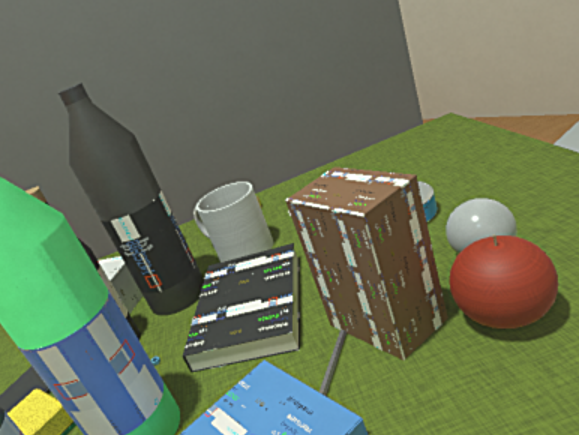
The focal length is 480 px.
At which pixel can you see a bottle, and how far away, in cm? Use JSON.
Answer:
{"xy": [59, 312], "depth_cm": 35.6}

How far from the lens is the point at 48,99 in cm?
91.5

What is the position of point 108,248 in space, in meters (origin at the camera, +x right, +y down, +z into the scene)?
(-0.409, 0.071, 1.052)

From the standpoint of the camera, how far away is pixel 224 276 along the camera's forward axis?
0.64m

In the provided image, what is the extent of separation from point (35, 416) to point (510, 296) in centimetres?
47.9

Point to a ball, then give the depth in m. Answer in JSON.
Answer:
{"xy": [479, 222], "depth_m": 0.508}

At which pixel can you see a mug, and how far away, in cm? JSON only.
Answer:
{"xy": [233, 222], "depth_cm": 66.8}

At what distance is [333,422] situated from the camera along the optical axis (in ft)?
1.27

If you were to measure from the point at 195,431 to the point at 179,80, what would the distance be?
732 millimetres

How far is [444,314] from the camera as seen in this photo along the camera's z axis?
18.81 inches

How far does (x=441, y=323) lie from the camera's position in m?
0.48

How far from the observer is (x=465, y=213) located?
51.9 cm

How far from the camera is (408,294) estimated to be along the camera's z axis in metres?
0.44

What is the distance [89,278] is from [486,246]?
0.34m

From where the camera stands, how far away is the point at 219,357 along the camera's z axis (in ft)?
1.68

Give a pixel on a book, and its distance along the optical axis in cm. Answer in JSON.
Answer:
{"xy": [246, 311], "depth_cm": 54.9}

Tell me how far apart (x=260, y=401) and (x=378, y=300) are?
0.14 m

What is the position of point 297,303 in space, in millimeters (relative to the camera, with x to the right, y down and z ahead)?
(9, 103, 573)
